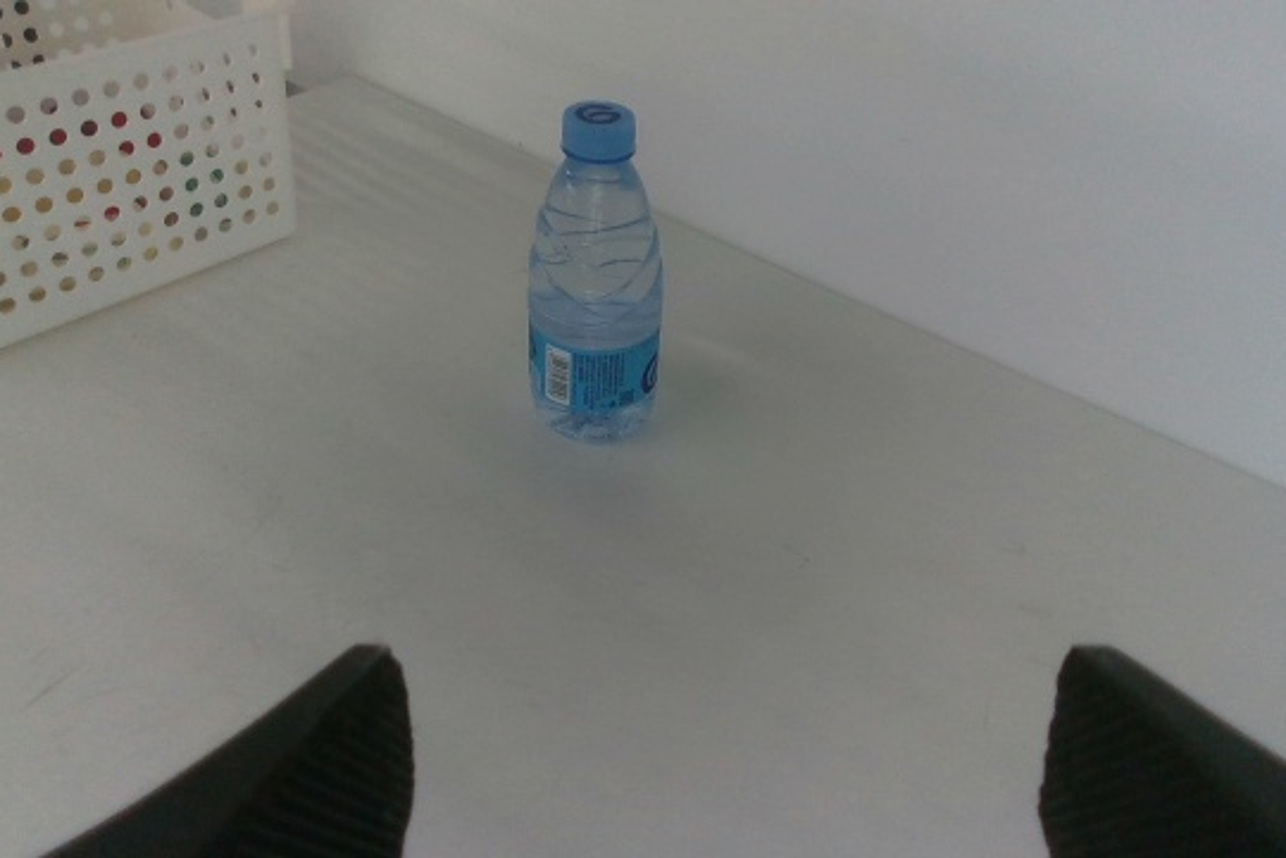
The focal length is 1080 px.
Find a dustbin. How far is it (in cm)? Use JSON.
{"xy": [94, 194], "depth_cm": 55.2}
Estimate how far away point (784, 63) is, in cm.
62.8
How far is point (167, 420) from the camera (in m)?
0.533
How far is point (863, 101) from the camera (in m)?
0.610
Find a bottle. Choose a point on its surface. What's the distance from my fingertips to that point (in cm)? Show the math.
Where the fingertips would meet: pixel (740, 716), depth ~ 11.9 cm
Bottle: pixel (596, 272), depth ~ 48.0 cm
Ahead = object depth - fingertip depth = 48.0 - 11.9 = 36.1 cm
Right of the fingertips ~ -4.4 cm
Down from the fingertips ~ -10.1 cm
Straight-line distance = sqrt(ahead**2 + right**2 + down**2) = sqrt(36.1**2 + (-4.4)**2 + (-10.1)**2) = 37.7 cm
